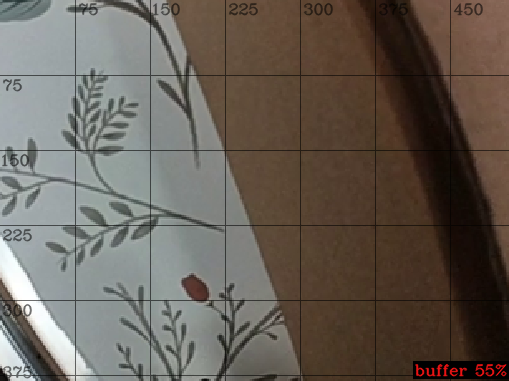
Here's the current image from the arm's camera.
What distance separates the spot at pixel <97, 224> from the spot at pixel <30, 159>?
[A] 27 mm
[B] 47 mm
[A] 27 mm
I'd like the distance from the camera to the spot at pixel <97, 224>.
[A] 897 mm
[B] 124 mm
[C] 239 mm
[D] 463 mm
[B] 124 mm
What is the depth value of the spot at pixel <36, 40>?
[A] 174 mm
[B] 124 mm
[B] 124 mm
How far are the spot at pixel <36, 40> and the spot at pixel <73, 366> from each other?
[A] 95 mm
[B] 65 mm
[A] 95 mm
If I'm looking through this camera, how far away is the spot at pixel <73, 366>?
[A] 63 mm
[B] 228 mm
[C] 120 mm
[C] 120 mm
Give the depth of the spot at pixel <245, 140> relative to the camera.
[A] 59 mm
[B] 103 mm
[B] 103 mm
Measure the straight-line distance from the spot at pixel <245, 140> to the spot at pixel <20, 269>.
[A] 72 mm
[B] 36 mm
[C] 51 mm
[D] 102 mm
[A] 72 mm
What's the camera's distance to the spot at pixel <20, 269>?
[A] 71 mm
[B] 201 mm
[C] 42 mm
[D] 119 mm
[D] 119 mm
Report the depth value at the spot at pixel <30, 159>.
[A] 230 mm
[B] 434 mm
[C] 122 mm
[C] 122 mm
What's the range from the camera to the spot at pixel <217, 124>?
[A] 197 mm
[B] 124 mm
[B] 124 mm
